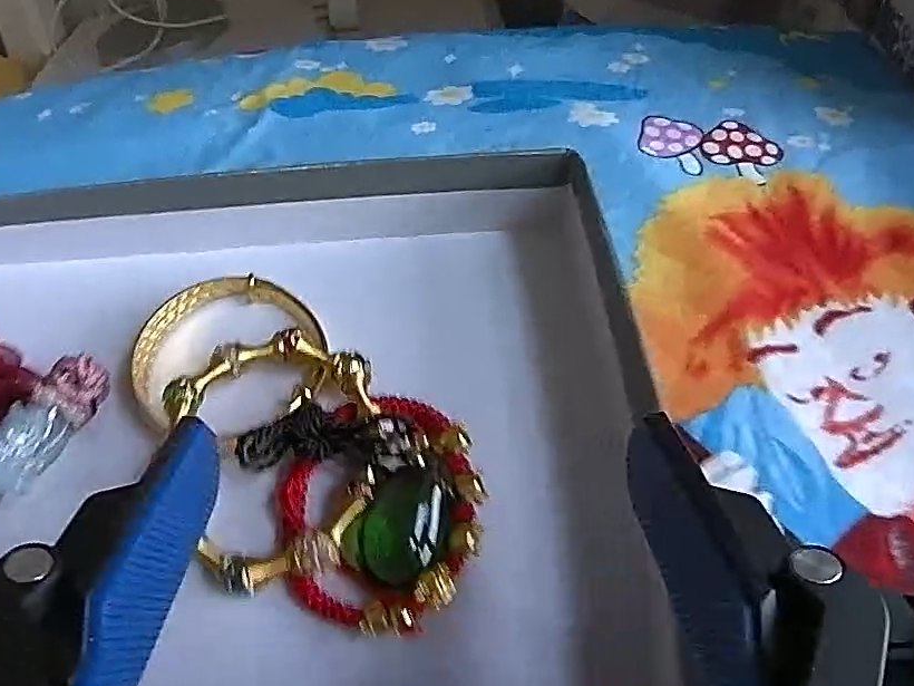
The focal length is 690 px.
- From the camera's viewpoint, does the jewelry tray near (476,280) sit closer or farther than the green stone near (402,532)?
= farther
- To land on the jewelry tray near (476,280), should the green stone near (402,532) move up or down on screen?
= up
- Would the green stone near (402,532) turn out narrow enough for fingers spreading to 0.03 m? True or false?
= true
